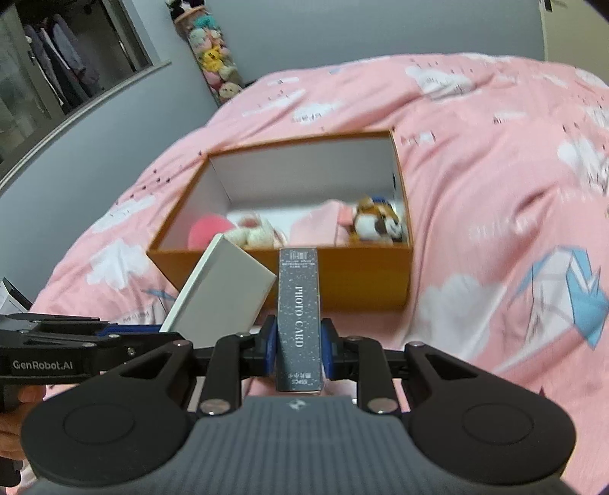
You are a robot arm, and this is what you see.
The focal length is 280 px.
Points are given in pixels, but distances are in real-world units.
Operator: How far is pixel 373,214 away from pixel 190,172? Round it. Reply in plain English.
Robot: roughly 46 cm
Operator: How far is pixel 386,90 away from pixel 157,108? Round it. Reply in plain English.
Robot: roughly 162 cm
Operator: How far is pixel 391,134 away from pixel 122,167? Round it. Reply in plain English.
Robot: roughly 161 cm
